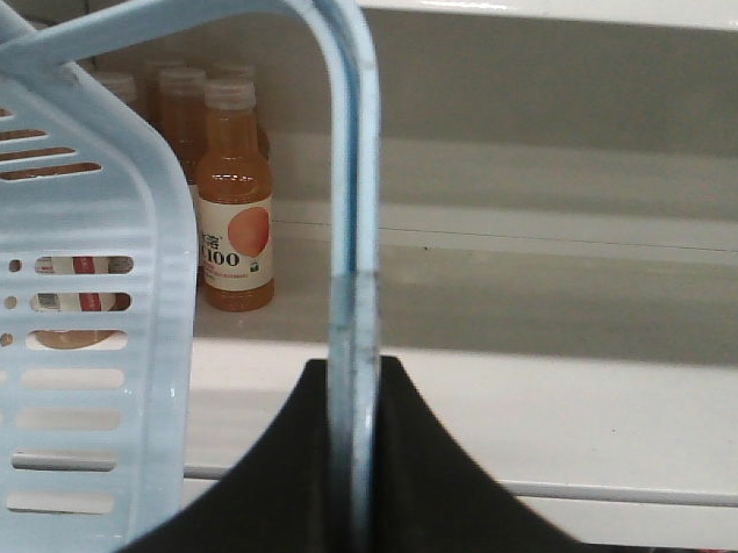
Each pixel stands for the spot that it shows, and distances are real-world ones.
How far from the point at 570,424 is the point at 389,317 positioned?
0.583 ft

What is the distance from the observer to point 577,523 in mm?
382

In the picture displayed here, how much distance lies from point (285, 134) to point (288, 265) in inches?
5.68

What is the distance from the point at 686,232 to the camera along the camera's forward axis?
66.1cm

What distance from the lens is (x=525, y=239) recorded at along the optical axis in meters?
0.680

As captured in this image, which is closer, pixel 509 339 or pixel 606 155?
pixel 509 339

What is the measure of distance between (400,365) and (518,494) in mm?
305

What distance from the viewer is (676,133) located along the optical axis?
608 mm

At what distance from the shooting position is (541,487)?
376 mm

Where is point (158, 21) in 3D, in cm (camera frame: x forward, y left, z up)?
(12.8, 4.8, 5.8)

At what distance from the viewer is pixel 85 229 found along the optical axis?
0.672 feet

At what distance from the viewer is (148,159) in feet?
0.628

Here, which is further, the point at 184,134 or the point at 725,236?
the point at 725,236

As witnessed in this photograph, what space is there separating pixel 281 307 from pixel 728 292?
1.520 ft

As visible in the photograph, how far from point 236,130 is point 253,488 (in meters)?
0.428

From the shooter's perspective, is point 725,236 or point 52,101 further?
point 725,236

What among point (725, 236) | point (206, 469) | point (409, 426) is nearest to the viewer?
point (409, 426)

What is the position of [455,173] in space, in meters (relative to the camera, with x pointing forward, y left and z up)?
(0.638, -0.097, 0.115)

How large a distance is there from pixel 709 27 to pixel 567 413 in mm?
282

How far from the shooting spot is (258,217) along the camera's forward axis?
50.3 centimetres

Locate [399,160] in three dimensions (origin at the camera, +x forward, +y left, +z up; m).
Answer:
(0.629, -0.034, 0.128)

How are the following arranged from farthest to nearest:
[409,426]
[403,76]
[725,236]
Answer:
[725,236]
[403,76]
[409,426]

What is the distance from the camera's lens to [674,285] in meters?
0.615
